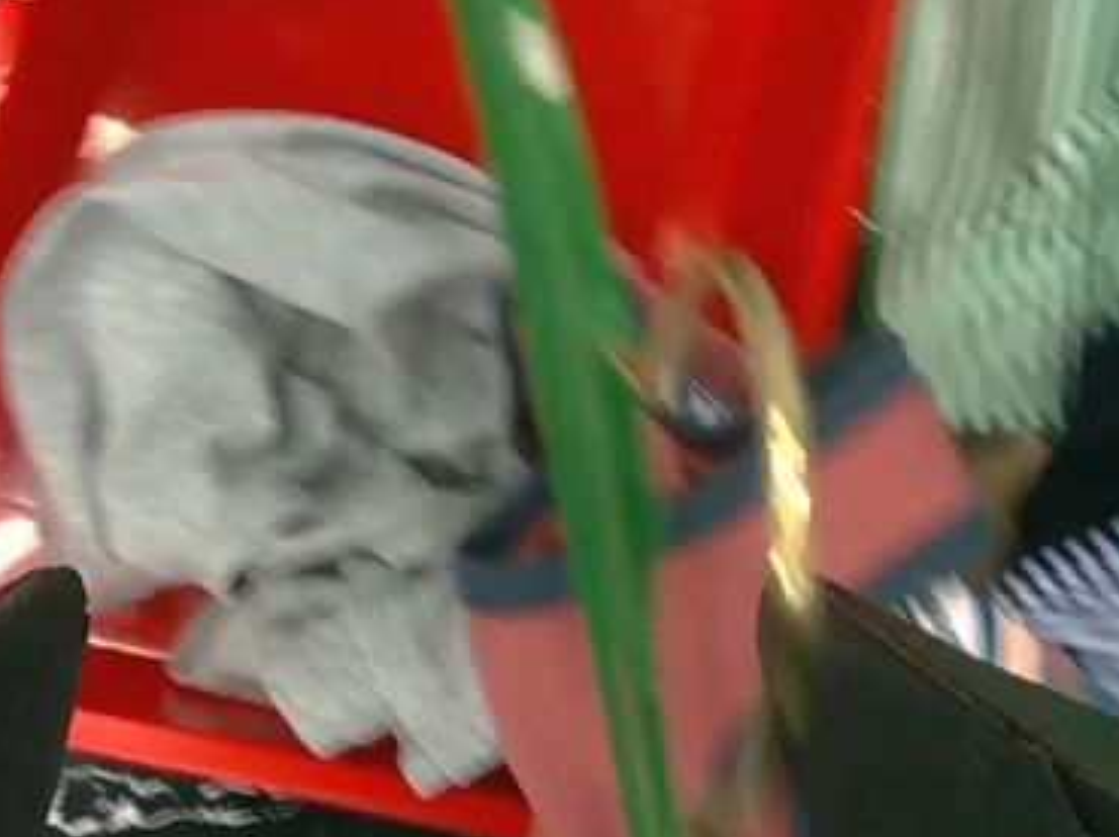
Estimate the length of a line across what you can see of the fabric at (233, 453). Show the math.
Physical size ≈ 16.0 cm
Edge pixels: (25, 453), (514, 453)
Size in the image = 514 − 25 = 489 px
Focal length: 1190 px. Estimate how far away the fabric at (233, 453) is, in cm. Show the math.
Depth = focal length × physical size / size in the image = 1190 × 16.0 / 489 = 38.9 cm
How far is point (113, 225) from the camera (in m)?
0.380
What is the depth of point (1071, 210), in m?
0.447
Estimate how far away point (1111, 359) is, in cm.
41.0
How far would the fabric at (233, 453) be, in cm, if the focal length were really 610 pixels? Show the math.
Depth = focal length × physical size / size in the image = 610 × 16.0 / 489 = 20.0 cm
